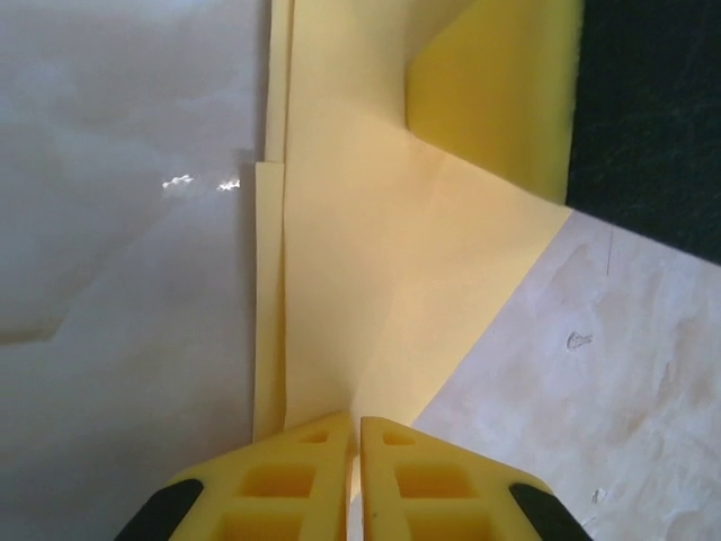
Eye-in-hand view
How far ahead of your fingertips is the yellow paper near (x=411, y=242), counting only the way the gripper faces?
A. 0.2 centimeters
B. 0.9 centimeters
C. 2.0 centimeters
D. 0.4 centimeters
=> C
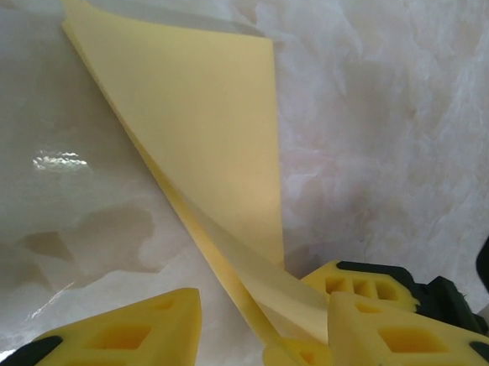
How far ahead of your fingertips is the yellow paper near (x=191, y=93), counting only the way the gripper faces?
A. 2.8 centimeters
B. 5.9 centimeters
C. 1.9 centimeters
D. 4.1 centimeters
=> B
